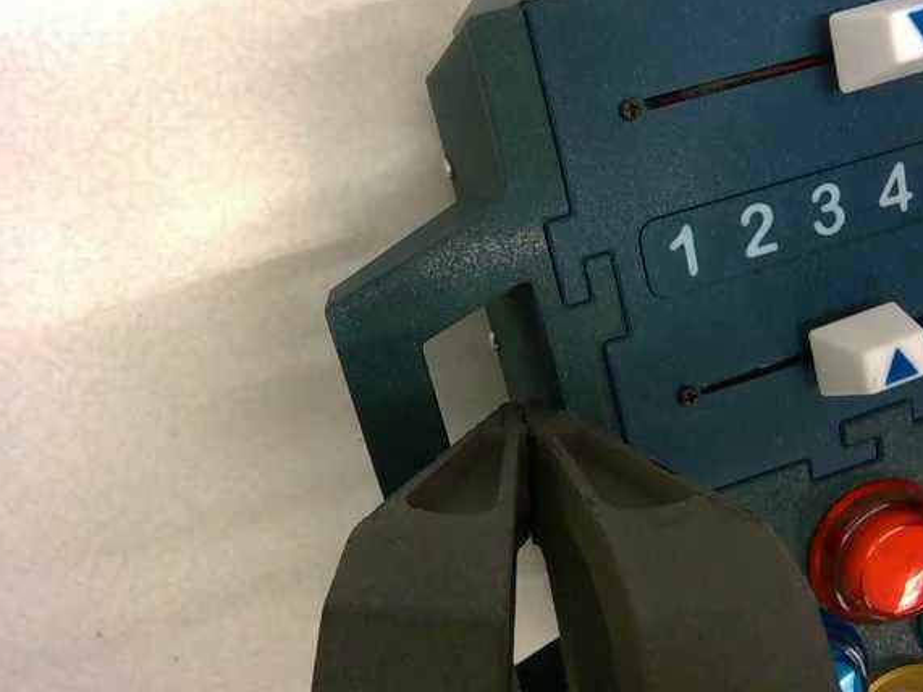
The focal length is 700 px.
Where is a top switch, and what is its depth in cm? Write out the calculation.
Pixel: (894, 36)
Edges: (888, 0), (909, 75)
Span in pixels = √((909 - 888)² + (75 - 0)²) = 78 px
Real span ≈ 1.3 cm
Distance from the camera = focal length · real span / span in pixels = 700 · 1.3 / 78 = 11.7 cm
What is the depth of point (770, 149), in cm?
13.1
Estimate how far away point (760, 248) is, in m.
0.134
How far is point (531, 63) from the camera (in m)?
0.121
